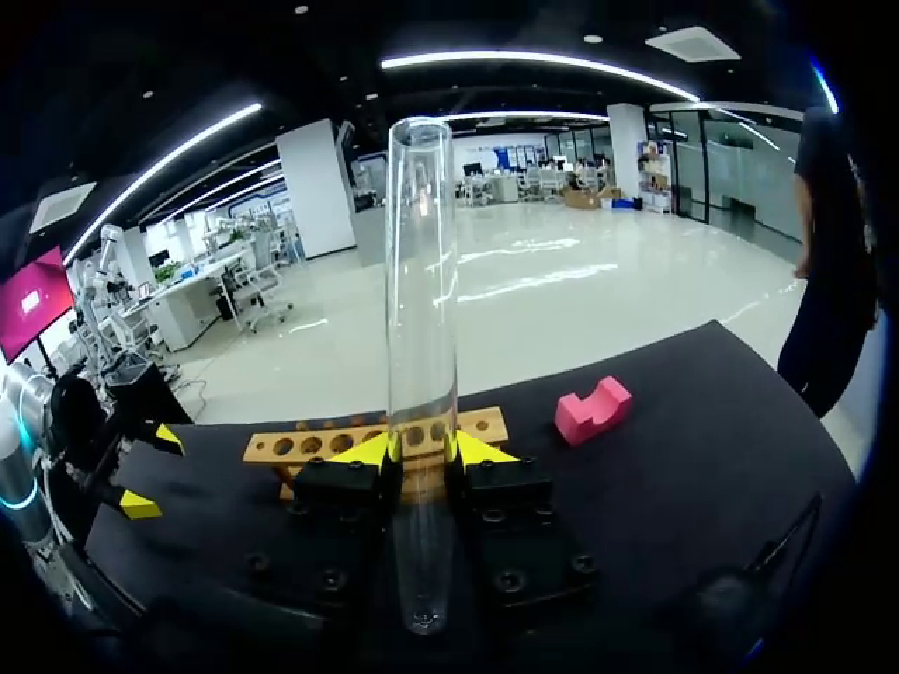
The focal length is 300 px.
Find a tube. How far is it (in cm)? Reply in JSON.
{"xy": [423, 393], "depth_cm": 8.9}
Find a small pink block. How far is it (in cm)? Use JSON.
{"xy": [582, 420], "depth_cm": 25.6}
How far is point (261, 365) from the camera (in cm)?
207.1
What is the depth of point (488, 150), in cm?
569.4
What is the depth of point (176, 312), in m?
2.525
